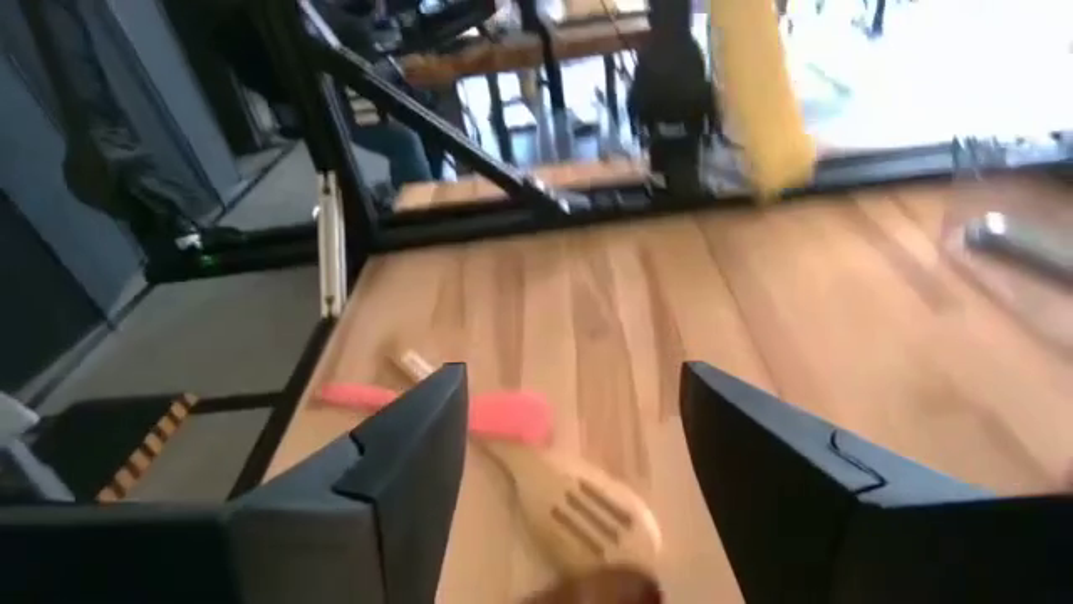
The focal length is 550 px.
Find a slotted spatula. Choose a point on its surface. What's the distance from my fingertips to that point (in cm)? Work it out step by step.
Where the fingertips would meet: at (587, 391), depth ≈ 10.9 cm
Slotted spatula: at (590, 519), depth ≈ 32.0 cm
Forward = object depth - fingertip depth = 32.0 - 10.9 = 21.1 cm
Right of the fingertips ≈ 2.3 cm
Down from the fingertips ≈ 11.1 cm
Total distance = √(forward² + right² + down²) = √(21.1² + 2.3² + 11.1²) = 24.0 cm
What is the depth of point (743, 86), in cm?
48.1
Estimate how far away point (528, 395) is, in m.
0.408
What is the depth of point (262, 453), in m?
0.409
